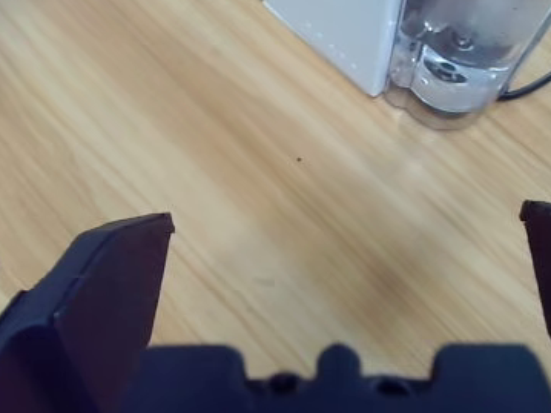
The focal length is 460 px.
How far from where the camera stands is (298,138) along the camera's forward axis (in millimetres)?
337

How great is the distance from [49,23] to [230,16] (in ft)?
0.464

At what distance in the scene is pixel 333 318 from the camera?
28.8 cm

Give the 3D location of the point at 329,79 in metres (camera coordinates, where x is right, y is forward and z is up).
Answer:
(0.041, 0.353, 0.097)

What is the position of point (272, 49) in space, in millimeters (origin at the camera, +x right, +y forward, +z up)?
(-2, 367, 121)

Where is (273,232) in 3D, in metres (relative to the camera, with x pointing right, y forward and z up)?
(-0.001, 0.313, -0.018)

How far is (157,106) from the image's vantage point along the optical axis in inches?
14.07

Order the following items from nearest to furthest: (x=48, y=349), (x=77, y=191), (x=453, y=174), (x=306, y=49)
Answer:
(x=48, y=349) → (x=453, y=174) → (x=77, y=191) → (x=306, y=49)

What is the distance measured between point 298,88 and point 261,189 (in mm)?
87

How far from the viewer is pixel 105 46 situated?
381 millimetres

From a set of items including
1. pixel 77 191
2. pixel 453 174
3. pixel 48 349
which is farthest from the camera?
pixel 77 191

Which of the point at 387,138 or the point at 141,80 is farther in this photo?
the point at 141,80

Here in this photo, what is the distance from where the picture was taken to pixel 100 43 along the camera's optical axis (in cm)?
38.2

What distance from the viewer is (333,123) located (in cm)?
33.9

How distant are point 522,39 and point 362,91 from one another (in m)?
0.125

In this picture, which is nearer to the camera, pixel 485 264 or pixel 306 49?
pixel 485 264

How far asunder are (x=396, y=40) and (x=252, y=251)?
164mm

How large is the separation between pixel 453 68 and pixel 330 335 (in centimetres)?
18.2

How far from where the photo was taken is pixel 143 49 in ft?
1.237

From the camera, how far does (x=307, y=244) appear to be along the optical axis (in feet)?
1.008

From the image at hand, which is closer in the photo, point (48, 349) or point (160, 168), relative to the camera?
point (48, 349)

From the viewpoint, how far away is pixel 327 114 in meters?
0.342

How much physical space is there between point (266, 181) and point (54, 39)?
0.678ft
